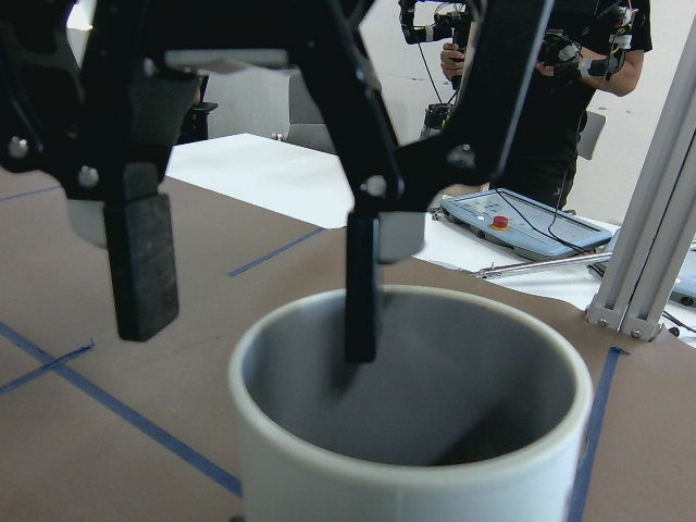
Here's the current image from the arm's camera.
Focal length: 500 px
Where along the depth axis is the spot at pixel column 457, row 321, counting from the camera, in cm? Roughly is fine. 14cm
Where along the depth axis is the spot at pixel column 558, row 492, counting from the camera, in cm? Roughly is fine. 9cm
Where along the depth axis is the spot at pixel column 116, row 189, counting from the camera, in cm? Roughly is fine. 14cm
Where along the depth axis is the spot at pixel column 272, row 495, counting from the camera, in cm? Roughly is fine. 10cm
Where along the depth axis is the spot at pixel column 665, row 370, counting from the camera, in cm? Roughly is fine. 49cm
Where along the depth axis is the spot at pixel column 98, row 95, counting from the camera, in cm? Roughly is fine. 13cm
